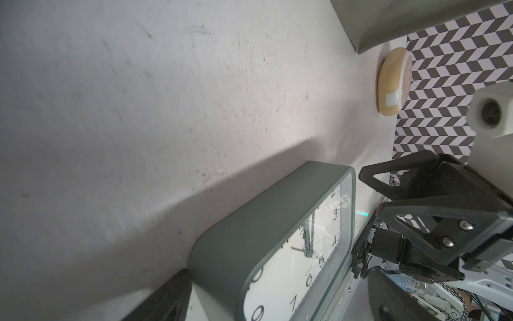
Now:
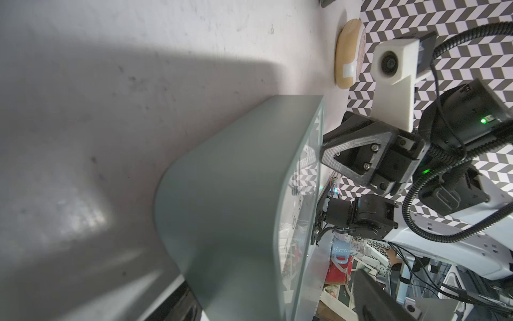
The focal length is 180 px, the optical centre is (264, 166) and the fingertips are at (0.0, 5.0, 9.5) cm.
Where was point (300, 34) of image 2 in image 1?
[335, 85]
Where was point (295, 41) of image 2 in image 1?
[330, 94]
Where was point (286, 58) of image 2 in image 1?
[321, 111]
